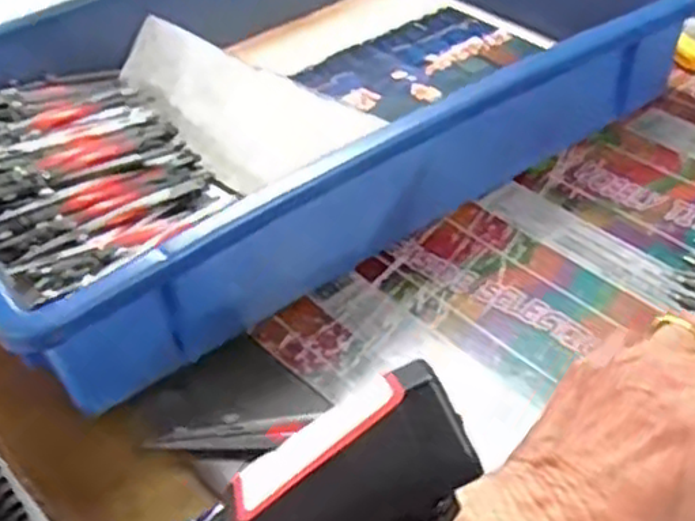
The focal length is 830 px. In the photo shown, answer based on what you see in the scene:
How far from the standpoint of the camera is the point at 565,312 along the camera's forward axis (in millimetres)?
399

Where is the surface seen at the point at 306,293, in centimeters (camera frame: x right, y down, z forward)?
(-2.0, 1.7, 41.7)

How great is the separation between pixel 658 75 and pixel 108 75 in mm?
351

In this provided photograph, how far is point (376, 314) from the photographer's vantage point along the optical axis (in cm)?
41.1

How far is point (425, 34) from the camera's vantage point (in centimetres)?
61.0

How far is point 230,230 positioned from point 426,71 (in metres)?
0.27

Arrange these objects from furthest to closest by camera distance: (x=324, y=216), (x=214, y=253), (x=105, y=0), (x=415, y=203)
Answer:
(x=105, y=0), (x=415, y=203), (x=324, y=216), (x=214, y=253)

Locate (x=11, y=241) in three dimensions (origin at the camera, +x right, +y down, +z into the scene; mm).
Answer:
(-176, -10, 437)

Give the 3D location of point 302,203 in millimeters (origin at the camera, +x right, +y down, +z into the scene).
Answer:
(-20, -25, 372)

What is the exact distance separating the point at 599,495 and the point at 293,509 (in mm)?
91

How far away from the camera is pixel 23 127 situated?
0.49m

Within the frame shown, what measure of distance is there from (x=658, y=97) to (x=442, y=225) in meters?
0.18

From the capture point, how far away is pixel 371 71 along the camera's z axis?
57.8cm

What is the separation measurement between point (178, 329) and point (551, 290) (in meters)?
0.18

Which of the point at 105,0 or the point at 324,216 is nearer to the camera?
the point at 324,216

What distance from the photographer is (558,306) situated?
402 mm

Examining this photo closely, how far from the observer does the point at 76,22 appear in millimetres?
540

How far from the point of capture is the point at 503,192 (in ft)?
1.53

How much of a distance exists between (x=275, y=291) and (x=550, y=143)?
0.623 feet

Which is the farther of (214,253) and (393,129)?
(393,129)

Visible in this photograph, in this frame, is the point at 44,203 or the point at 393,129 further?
the point at 44,203

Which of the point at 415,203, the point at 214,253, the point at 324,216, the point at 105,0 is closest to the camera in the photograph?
the point at 214,253

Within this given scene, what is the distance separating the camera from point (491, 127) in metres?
0.44
